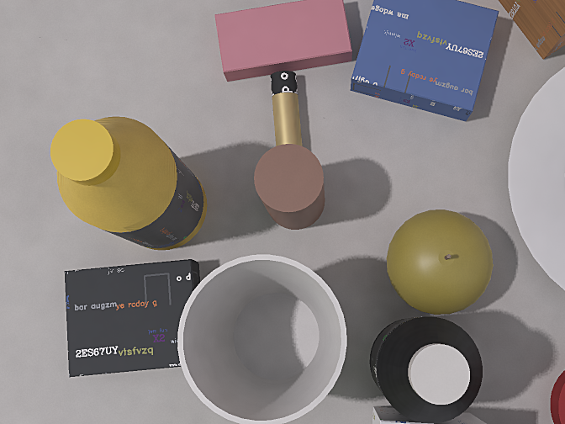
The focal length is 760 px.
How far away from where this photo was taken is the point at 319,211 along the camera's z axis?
0.51 m

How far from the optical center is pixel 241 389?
461 millimetres

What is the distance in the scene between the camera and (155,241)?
48.2 cm

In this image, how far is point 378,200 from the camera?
0.53 metres

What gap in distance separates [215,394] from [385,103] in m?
0.24

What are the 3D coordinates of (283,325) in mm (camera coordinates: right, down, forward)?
(1, 77, 513)

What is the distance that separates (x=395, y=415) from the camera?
0.46 metres

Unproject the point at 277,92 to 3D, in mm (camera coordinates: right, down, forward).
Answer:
(-4, -83, 525)

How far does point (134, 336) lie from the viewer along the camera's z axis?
1.620 feet

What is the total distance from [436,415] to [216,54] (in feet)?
0.97

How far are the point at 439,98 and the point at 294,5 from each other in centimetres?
12.0

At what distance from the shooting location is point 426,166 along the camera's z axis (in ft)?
1.73

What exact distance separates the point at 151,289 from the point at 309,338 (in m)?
0.11

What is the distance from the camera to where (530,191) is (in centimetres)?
50.7

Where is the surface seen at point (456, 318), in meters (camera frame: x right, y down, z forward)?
(0.118, 0.073, 0.511)

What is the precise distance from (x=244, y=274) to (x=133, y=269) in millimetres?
94

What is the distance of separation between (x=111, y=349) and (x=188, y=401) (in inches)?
2.55

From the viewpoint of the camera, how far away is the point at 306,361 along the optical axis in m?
0.51
